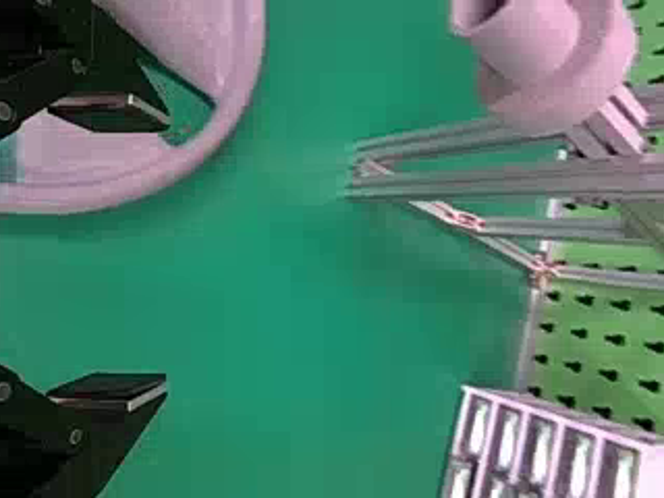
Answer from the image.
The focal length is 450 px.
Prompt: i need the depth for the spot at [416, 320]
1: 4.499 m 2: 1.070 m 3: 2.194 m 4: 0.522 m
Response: 4

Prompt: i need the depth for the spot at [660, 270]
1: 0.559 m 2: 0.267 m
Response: 1

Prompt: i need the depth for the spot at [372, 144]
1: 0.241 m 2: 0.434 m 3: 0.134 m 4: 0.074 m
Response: 2

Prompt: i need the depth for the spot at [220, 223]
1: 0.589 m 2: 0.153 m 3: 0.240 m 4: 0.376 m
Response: 4

